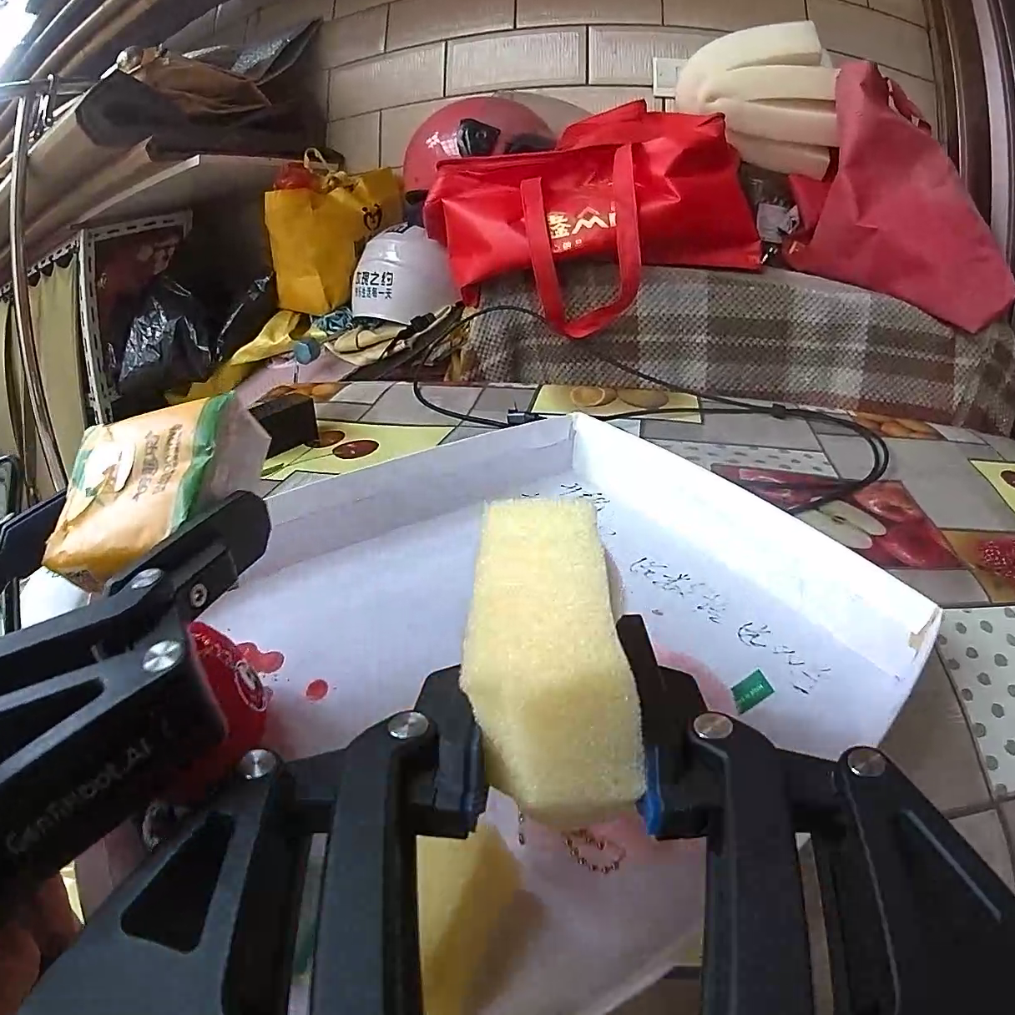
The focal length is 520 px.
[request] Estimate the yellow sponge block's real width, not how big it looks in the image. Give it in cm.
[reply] 2.8 centimetres
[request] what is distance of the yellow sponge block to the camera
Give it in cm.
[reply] 8.1 centimetres
